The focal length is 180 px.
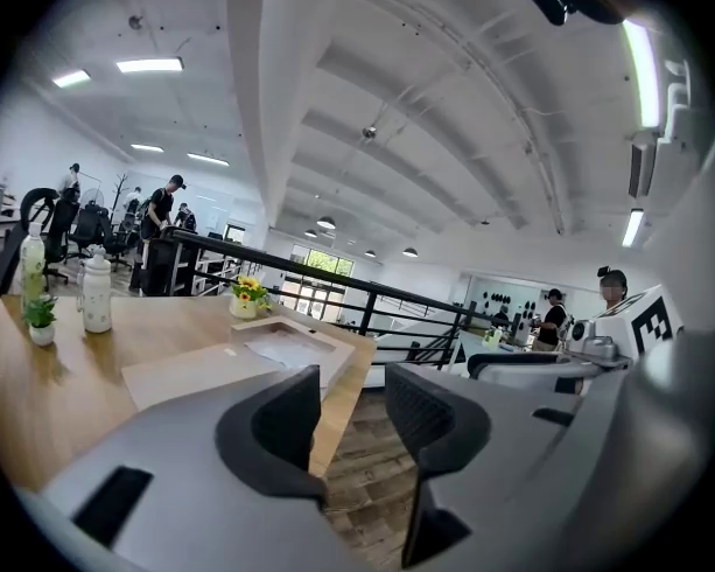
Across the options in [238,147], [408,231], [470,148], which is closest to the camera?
[470,148]

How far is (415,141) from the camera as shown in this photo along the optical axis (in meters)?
2.69

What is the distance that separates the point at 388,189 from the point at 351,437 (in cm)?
540.9

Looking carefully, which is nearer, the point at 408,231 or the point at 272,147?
the point at 272,147

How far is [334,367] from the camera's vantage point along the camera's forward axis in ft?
1.36

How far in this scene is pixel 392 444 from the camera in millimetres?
990

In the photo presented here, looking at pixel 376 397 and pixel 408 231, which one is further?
pixel 408 231

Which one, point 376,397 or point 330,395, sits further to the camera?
point 376,397

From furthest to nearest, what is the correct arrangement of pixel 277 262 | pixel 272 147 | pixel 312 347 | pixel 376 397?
pixel 272 147, pixel 376 397, pixel 277 262, pixel 312 347

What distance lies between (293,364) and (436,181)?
4.81 metres

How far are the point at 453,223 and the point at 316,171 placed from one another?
4.75 meters

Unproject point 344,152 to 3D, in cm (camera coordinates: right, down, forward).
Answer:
(-29.3, -309.7, 347.9)

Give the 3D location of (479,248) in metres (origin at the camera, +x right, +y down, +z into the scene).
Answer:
(3.923, -1.201, 4.921)

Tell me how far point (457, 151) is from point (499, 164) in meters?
0.93

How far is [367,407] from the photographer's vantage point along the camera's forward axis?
134.3 cm

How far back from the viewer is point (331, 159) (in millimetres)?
3849

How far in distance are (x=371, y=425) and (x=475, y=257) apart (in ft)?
18.67

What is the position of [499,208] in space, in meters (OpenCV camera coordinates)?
(3.421, -1.848, 3.345)

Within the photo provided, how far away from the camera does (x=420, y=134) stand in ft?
8.12

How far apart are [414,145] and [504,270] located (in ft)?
14.29

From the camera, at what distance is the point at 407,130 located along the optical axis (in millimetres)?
2453

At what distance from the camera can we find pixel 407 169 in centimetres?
355.3

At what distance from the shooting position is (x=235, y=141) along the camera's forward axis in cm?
308.0
